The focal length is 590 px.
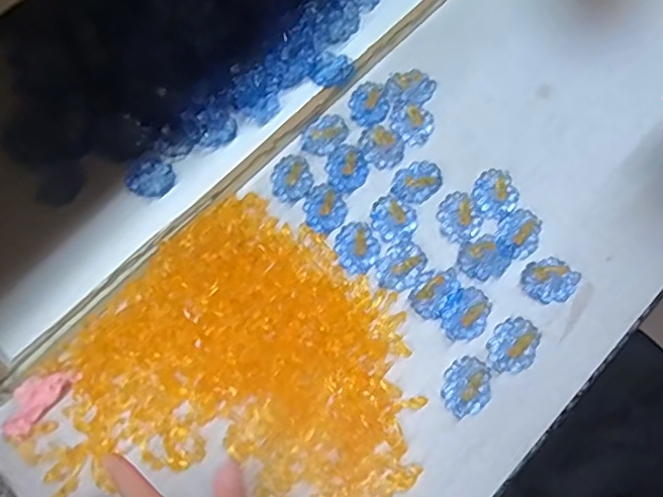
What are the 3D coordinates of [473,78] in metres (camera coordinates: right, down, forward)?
(0.111, -0.133, 0.445)

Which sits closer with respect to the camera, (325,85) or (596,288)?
(596,288)

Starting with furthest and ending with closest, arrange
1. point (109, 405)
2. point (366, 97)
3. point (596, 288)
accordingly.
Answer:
point (366, 97)
point (109, 405)
point (596, 288)

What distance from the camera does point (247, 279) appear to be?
0.413 m

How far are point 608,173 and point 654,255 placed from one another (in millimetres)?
69

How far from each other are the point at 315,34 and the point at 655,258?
297 millimetres

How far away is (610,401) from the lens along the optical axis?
17.88 inches

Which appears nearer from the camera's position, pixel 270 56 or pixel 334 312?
pixel 334 312

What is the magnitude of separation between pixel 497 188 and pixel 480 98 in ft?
0.260

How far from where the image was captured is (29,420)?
1.371 feet

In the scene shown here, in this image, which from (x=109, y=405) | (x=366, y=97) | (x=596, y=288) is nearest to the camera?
(x=596, y=288)

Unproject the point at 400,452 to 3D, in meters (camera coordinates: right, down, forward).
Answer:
(0.045, 0.128, 0.367)

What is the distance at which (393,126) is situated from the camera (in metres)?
0.447

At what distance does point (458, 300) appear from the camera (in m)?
0.390

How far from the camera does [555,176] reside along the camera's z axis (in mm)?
412

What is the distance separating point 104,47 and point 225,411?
26.6 centimetres

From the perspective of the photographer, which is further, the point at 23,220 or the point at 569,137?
the point at 23,220

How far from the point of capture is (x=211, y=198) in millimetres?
445

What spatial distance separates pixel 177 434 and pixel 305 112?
0.801ft

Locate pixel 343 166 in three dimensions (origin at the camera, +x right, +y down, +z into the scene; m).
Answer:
(0.010, -0.062, 0.441)

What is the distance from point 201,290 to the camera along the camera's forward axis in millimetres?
426

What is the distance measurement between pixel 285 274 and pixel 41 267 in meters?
0.187

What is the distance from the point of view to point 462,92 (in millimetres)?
445
